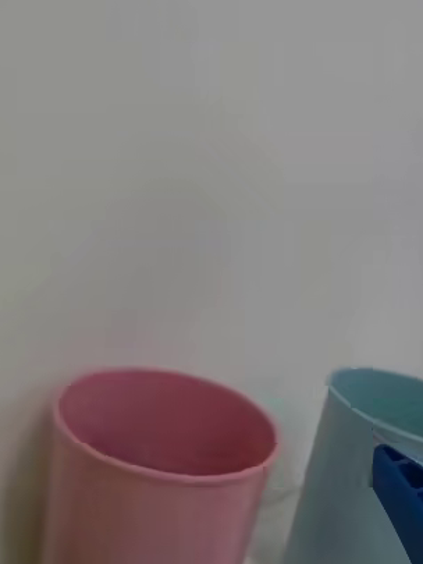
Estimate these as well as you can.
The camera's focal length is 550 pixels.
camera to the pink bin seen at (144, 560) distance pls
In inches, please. 13.0 inches.
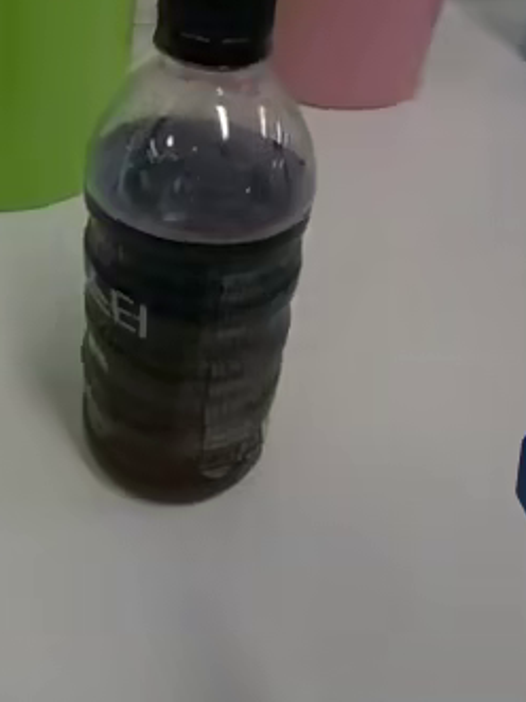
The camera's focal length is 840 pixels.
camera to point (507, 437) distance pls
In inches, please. 13.3 inches.
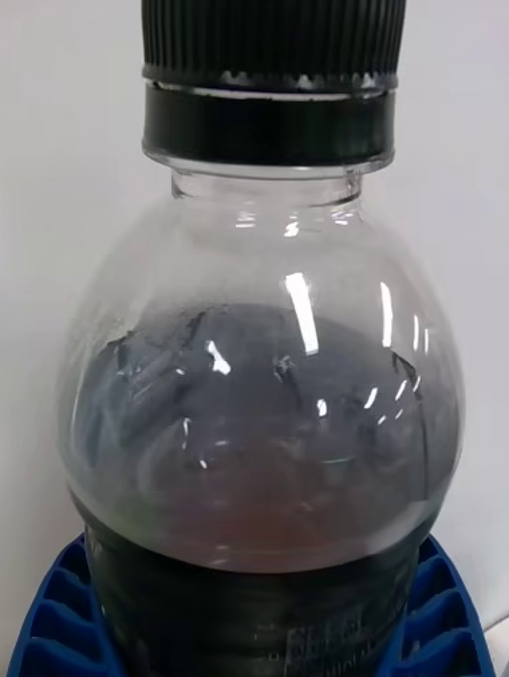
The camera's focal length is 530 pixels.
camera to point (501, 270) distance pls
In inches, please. 11.4 inches.
